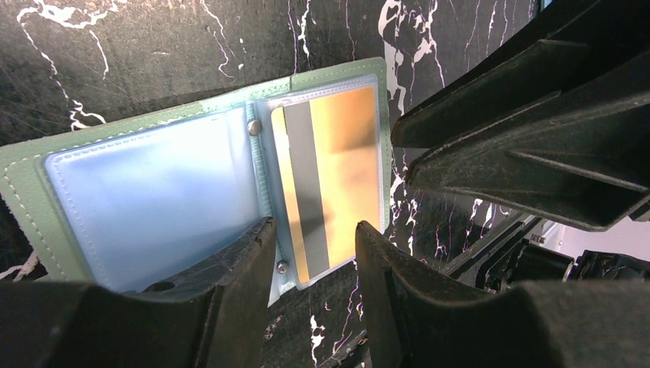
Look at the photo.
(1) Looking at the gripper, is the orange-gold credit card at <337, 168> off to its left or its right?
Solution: right
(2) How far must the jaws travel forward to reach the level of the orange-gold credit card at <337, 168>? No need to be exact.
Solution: about 0.02 m
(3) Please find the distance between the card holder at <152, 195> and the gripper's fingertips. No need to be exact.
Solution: about 0.07 m
